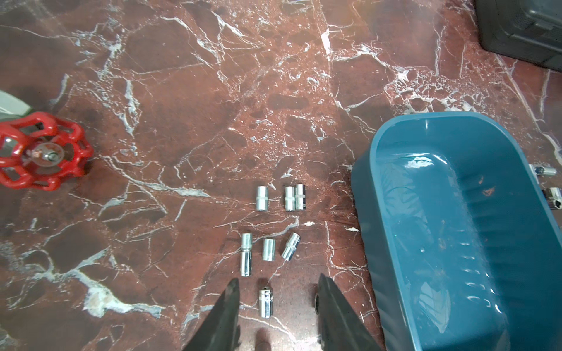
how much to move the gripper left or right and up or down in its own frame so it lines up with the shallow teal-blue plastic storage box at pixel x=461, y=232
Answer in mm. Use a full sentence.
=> The in-plane displacement from the gripper axis to the shallow teal-blue plastic storage box at pixel x=461, y=232 amounts to 213 mm right and 73 mm down.
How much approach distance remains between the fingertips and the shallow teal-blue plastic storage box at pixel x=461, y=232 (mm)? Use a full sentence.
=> The along-axis distance from the fingertips to the shallow teal-blue plastic storage box at pixel x=461, y=232 works out to 115 mm.
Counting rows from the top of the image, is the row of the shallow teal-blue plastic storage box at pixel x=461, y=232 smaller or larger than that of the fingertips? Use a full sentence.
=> The row number is smaller for the shallow teal-blue plastic storage box at pixel x=461, y=232.
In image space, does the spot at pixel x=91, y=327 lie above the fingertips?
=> No.
